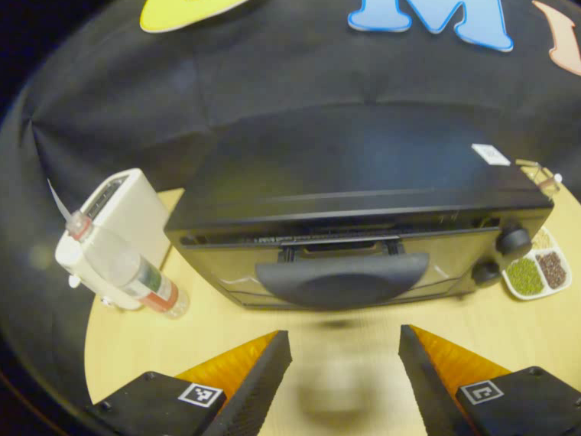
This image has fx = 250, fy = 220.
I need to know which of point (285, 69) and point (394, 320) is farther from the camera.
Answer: point (285, 69)
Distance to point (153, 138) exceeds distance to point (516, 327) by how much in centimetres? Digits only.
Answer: 28.8
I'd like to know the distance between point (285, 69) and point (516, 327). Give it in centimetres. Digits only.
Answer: 54.1
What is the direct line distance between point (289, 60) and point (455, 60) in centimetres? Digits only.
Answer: 27.7
